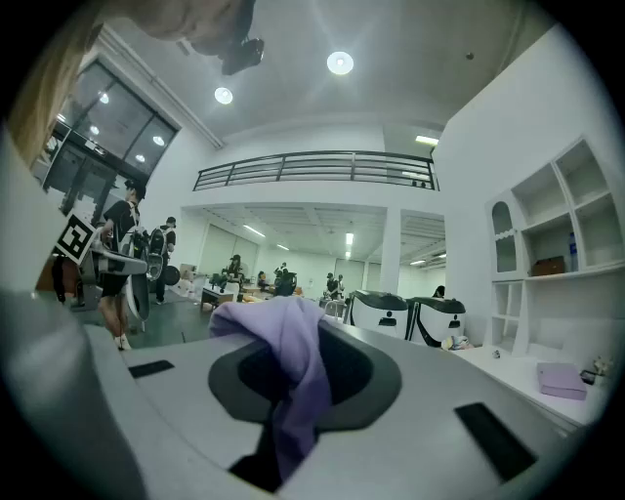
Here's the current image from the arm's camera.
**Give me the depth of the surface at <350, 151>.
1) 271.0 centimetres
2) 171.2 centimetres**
1

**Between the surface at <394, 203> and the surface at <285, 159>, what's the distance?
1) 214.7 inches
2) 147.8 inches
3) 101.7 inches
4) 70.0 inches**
3

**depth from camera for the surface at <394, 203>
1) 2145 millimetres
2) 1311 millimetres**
1

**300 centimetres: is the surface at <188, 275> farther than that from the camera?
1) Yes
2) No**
1

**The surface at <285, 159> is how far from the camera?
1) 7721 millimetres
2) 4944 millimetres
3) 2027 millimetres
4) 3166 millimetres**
4

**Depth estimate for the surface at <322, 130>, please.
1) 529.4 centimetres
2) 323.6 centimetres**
2

